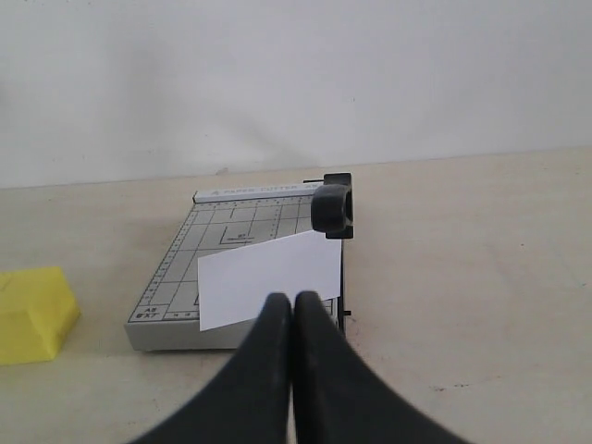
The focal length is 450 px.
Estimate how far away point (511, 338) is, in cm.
36.7
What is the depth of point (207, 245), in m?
0.475
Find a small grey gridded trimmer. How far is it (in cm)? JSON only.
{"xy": [237, 217], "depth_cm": 51.7}
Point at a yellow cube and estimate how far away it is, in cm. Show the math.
Position in the image: (40, 310)
Edge pixels: (40, 268), (40, 361)
Span in pixels = 361 - 268 = 93 px
Actual span ≈ 8.2 cm
Distance from the camera = focal length * actual span / span in pixels = 450 * 8.2 / 93 = 39.7 cm
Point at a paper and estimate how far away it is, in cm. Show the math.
Position in the image: (237, 277)
Edge pixels: (199, 294), (341, 259)
Span in pixels = sqrt((341 - 199)^2 + (294 - 259)^2) = 146 px
Actual span ≈ 13.1 cm
Distance from the camera = focal length * actual span / span in pixels = 450 * 13.1 / 146 = 40.4 cm
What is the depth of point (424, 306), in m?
0.410
